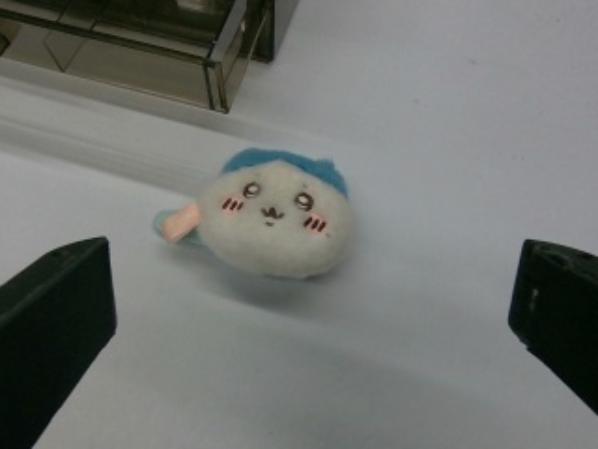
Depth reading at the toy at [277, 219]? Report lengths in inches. approximately 6.0 inches
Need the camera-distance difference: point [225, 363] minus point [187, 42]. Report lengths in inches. approximately -2.9 inches
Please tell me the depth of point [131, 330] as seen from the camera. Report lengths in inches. approximately 6.3 inches
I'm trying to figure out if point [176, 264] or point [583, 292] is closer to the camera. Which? point [583, 292]
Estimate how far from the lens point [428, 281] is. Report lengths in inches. approximately 7.2 inches
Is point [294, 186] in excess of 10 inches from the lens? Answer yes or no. no
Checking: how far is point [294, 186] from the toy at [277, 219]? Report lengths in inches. approximately 0.6 inches
